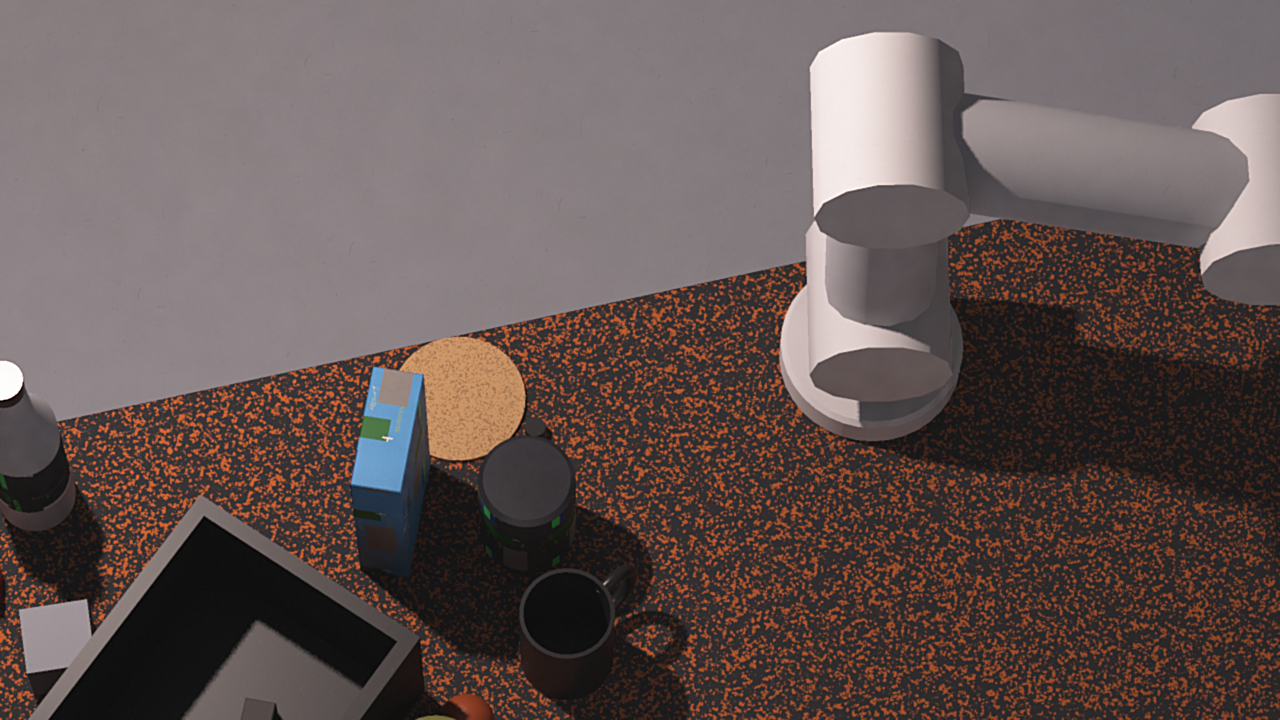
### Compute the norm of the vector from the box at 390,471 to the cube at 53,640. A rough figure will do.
1 ft

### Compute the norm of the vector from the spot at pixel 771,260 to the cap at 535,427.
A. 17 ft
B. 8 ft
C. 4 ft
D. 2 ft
C.

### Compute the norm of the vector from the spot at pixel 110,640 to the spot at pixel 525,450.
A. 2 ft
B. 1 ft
B.

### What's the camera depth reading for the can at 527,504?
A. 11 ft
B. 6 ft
A.

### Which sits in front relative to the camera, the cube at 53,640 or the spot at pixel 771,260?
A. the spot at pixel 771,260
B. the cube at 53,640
B.

